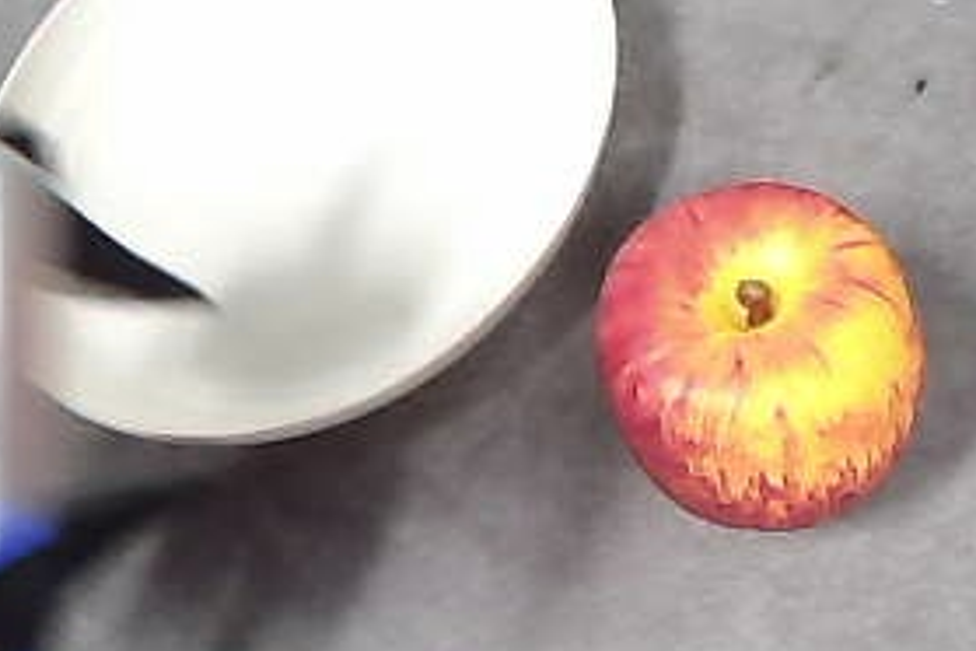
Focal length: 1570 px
the red apple at (x=760, y=348) ↔ the yellow plate at (x=337, y=64) distance ... 20.9 cm
farthest of the red apple at (x=760, y=348) and the yellow plate at (x=337, y=64) ... the yellow plate
grip width for the red apple at (x=760, y=348) ... 6.4 cm
